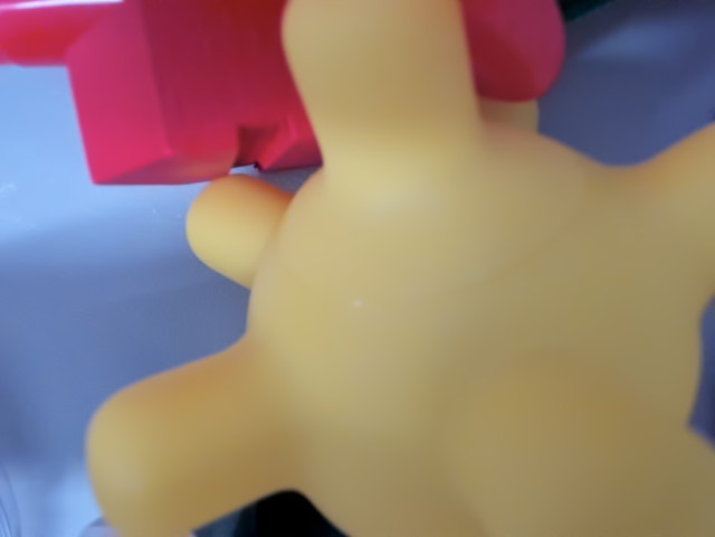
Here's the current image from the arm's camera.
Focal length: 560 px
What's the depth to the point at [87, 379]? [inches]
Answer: 4.1 inches
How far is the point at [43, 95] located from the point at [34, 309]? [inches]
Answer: 1.4 inches
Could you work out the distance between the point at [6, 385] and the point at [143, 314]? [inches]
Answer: 1.1 inches
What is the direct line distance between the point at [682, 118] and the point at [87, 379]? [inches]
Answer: 4.3 inches
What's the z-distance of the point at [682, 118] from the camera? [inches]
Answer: 3.5 inches
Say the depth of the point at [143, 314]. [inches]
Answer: 3.9 inches
